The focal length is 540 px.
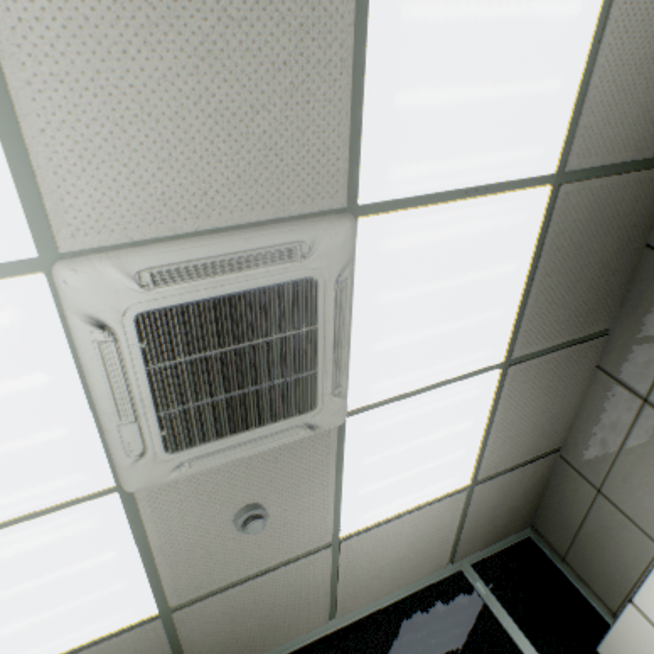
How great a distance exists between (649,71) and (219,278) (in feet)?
6.43

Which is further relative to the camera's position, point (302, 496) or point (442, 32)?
point (302, 496)

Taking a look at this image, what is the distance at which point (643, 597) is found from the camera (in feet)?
9.33

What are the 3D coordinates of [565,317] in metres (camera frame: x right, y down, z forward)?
(1.30, -0.04, 2.94)

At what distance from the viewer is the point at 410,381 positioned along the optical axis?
263 centimetres

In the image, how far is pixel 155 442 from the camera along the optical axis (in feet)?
6.66

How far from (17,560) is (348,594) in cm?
214

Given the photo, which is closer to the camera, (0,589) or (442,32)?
(442,32)

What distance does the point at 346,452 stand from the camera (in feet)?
8.84

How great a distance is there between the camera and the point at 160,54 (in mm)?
1492

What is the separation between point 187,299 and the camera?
5.89ft

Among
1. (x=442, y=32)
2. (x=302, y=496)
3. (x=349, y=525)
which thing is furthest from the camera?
(x=349, y=525)

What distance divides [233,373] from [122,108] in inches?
37.0

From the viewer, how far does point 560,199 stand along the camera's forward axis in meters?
2.45

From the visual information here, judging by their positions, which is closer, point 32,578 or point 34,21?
point 34,21

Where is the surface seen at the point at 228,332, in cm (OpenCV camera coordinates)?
(-35, 3, 193)

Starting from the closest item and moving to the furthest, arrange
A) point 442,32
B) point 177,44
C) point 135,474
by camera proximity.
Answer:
point 177,44, point 442,32, point 135,474

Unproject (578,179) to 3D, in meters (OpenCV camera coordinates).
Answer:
(1.12, -0.65, 2.45)

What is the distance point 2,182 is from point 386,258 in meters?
1.30

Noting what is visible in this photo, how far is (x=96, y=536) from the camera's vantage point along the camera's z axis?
2.23 metres

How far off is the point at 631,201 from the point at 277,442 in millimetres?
2067

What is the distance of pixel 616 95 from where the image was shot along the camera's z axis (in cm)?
228

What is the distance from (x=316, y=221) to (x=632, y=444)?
8.38 ft
